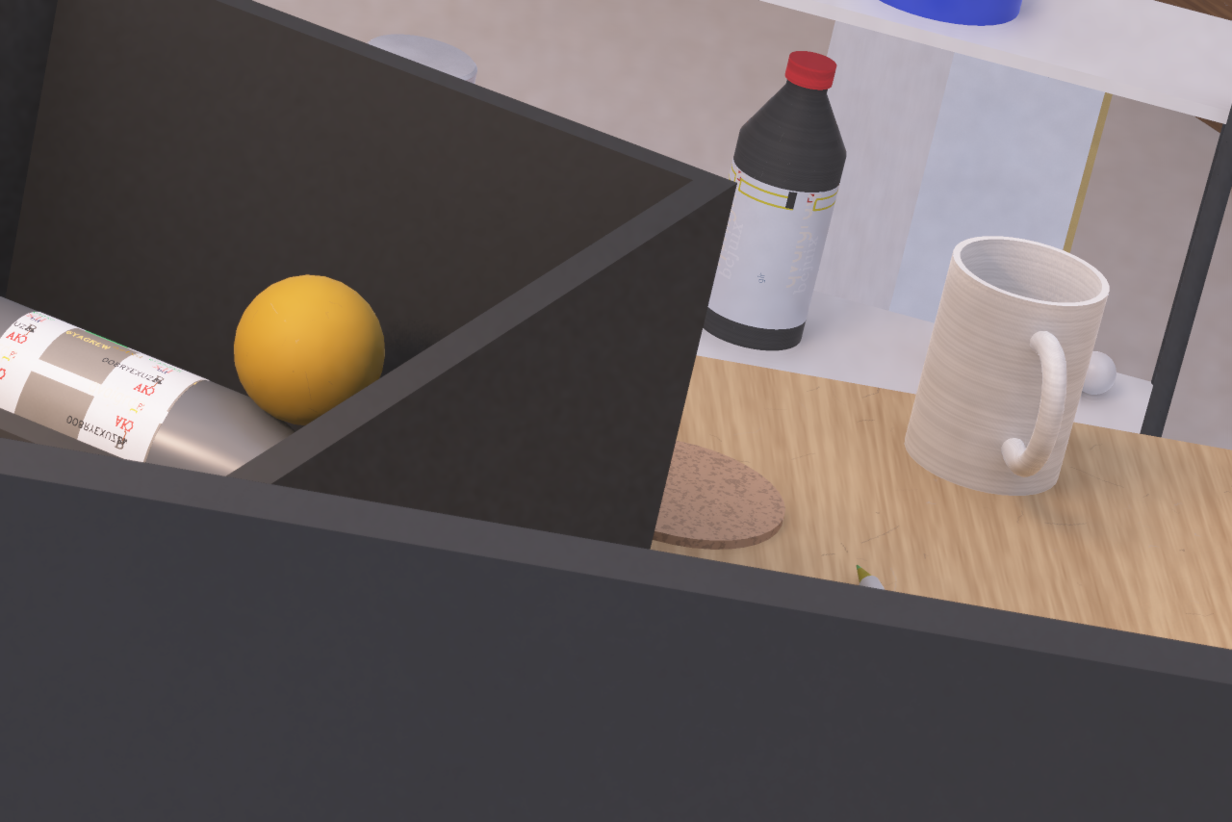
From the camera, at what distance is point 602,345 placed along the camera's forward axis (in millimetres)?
1869

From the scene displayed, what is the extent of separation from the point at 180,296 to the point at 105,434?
133mm

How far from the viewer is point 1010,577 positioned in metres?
2.084

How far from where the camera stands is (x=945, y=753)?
1313mm

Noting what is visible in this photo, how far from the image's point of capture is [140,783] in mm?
1308

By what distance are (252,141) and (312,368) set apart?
0.469 feet

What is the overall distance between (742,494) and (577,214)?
18.2cm

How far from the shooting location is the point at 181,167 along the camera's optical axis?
6.660 ft

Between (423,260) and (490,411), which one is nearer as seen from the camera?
(490,411)

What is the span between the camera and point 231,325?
2.042m

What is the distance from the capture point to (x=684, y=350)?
1.957 m

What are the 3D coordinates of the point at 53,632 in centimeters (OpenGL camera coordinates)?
(-14.0, -5.5, -128.9)

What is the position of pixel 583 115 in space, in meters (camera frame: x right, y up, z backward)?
(-0.031, 0.281, -4.947)

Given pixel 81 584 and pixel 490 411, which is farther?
pixel 490 411

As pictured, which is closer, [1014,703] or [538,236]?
[1014,703]

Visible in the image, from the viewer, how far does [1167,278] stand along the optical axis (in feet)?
16.023

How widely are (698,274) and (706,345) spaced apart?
1.293 m

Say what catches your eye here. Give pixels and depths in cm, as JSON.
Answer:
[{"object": "mug", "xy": [1006, 365], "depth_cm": 213.0}]
